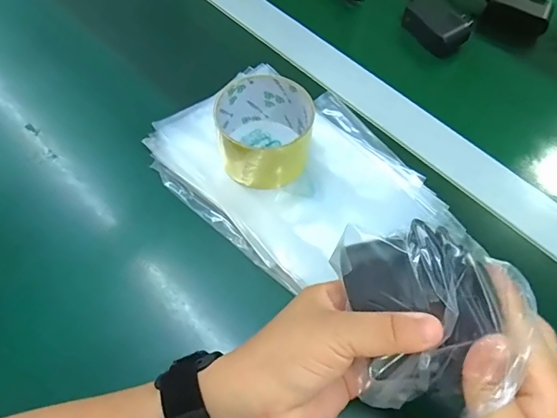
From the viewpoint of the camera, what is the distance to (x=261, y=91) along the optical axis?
0.39m

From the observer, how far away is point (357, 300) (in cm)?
23.4

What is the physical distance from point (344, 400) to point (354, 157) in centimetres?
21.9

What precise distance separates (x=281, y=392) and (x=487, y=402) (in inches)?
3.69

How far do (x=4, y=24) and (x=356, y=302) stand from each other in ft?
2.00

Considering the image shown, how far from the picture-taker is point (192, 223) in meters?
0.75

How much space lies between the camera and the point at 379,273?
0.23 meters

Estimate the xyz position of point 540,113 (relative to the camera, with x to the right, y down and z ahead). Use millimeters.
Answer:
(363, -132, 611)

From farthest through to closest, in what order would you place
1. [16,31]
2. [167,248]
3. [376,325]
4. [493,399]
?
[167,248] > [16,31] > [376,325] > [493,399]

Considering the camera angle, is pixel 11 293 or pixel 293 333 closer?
pixel 293 333

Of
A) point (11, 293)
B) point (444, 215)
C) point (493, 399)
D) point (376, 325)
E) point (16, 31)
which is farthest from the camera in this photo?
point (16, 31)

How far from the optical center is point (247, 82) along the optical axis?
0.38 meters

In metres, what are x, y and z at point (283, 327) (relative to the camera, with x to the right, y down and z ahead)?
(0.002, 0.063, 0.237)

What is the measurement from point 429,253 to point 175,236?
59.4cm

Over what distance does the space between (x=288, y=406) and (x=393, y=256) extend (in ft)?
0.30

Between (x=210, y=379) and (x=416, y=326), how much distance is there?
0.352 ft

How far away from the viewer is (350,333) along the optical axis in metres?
0.22

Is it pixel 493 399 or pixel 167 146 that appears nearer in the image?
pixel 493 399

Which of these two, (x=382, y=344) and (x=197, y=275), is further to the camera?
(x=197, y=275)

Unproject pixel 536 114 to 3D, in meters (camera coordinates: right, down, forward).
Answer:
(0.359, -0.132, 0.615)

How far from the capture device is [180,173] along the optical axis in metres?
0.39

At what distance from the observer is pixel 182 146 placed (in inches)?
16.00

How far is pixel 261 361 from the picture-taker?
0.732ft
